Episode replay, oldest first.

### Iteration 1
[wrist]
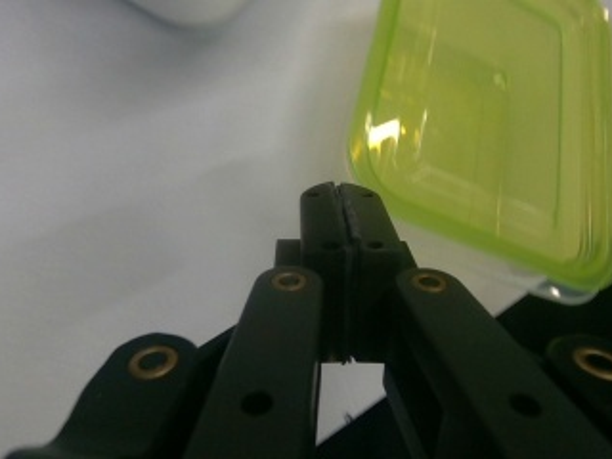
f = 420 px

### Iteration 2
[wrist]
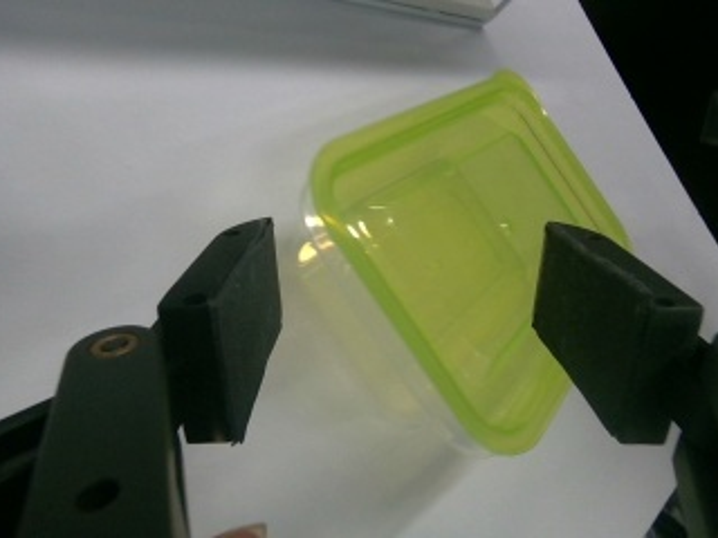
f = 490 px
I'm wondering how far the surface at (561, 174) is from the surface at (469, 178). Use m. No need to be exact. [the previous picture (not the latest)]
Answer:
Straight line: 0.06m.
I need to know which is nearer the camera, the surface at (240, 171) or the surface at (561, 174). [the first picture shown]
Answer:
The surface at (240, 171).
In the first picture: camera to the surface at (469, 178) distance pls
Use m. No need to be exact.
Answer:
0.19m, roughly.
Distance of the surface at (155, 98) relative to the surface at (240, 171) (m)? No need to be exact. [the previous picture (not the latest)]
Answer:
roughly 0.04m
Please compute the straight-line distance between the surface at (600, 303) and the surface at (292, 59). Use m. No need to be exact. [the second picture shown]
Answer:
Looks like 0.19m.
